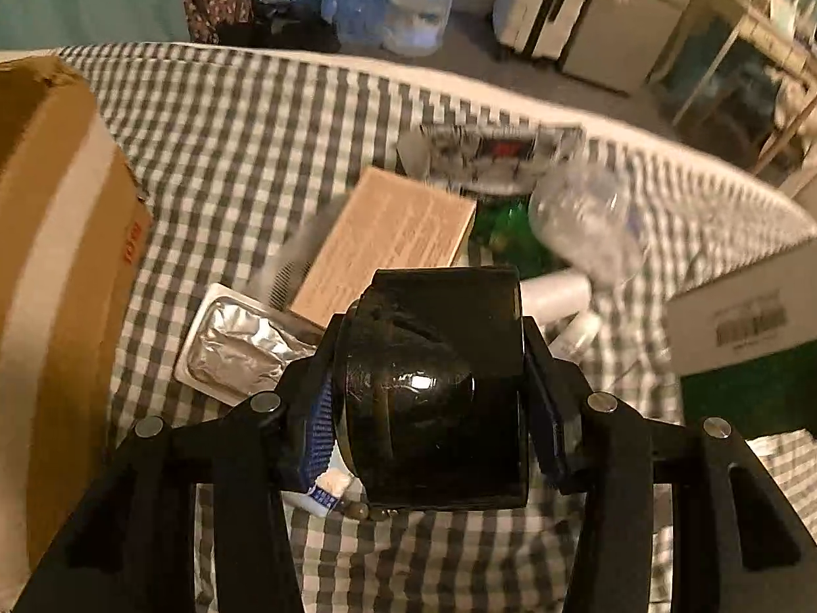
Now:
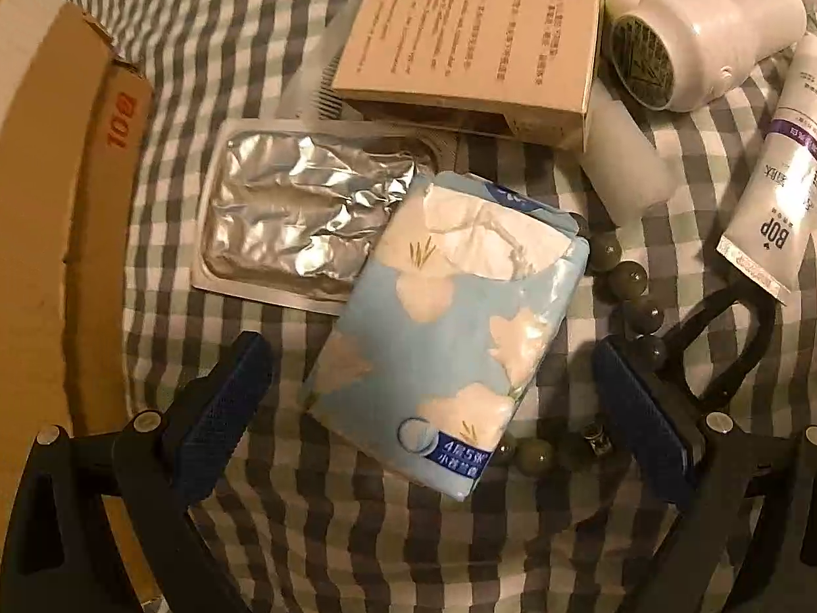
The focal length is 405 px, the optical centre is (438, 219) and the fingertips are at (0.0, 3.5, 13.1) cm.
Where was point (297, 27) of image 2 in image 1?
[264, 231]
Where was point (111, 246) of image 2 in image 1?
[114, 333]
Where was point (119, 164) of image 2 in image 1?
[126, 277]
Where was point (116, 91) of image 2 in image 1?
[133, 221]
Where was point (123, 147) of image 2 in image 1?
[129, 264]
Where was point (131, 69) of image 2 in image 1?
[143, 205]
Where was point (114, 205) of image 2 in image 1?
[120, 305]
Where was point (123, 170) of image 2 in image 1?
[127, 281]
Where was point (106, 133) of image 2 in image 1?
[123, 254]
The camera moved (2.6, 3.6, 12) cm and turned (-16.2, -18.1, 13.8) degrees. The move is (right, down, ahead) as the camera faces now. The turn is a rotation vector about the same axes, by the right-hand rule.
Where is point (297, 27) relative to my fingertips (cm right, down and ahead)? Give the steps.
Match in image 1: (264, 231)
Lens distortion: too large to triangulate
Depth ≈ 15.6 cm
Right of the camera ≈ -6.2 cm
Down from the camera ≈ -8.4 cm
Offset = (right, down, depth) - fingertips = (-6.2, -8.4, 15.6) - (0.0, 3.5, 13.1) = (-6.2, -11.9, 2.5) cm
Between the fingers? no
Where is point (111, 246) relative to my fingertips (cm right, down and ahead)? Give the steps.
Match in image 1: (114, 333)
Lens distortion: significant, but it mostly cancels in the depth
With the camera's turn undone = (114, 333) rotated by (16.2, 18.1, -13.8) degrees = (311, 253)
Disparity in x = 311 - 111 = 200 px
Pixels from centre = 311 - 438 = -127 px
Depth = (focal length · move right - pixels from centre · move ahead) / disparity = (405 · 2.6 - (-127) · 12) / 200 = (1053 - (-1524)) / 200 = 2577 / 200 = 12.9 cm
Right of the camera ≈ -13.8 cm
Down from the camera ≈ 1.1 cm
Offset = (right, down, depth) - fingertips = (-13.8, 1.1, 12.9) - (0.0, 3.5, 13.1) = (-13.8, -2.4, -0.2) cm
Between the fingers? no
